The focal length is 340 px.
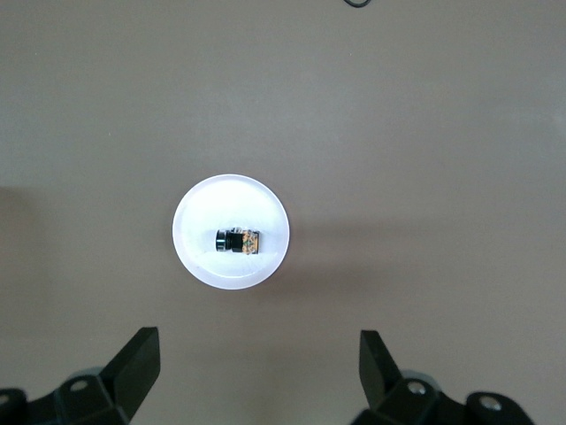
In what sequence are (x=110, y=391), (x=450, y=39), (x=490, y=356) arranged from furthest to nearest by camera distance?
(x=490, y=356), (x=450, y=39), (x=110, y=391)

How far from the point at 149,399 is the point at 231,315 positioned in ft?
0.701

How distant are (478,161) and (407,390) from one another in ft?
1.733

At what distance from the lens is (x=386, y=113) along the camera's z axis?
0.530 meters

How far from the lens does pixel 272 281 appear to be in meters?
0.565

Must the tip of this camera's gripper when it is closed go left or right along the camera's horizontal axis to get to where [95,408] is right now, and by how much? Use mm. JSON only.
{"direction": "left", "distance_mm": 43}

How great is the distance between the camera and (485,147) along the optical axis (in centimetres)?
53.4

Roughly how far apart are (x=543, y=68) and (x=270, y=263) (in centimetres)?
51.7

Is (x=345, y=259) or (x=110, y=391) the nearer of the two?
(x=110, y=391)

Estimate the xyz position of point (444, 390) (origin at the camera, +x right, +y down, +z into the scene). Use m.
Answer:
(0.272, 0.301, 0.580)

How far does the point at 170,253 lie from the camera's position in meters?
0.562

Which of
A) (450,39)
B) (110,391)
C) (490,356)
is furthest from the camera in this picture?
(490,356)

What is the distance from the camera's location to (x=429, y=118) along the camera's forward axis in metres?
0.530

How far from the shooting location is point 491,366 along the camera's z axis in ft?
1.887

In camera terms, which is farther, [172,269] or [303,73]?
[172,269]

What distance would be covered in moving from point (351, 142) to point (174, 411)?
0.550m

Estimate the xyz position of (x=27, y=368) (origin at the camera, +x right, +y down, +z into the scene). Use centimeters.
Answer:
(-44.6, 26.8, 58.8)

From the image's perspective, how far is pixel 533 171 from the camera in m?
0.538

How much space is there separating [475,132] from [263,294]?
42.5 centimetres

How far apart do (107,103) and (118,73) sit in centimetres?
4.9

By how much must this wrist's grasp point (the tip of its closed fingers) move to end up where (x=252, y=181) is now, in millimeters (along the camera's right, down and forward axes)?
(-40, -111, 368)

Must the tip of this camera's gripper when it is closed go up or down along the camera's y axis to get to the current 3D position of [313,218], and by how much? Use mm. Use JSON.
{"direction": "up", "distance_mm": 53}

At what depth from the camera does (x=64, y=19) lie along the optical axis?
20.40 inches

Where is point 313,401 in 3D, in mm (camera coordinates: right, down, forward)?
(49, 324, 588)

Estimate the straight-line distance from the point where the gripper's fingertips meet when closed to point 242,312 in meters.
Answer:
0.427

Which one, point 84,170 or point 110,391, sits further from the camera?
point 84,170

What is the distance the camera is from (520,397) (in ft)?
1.896
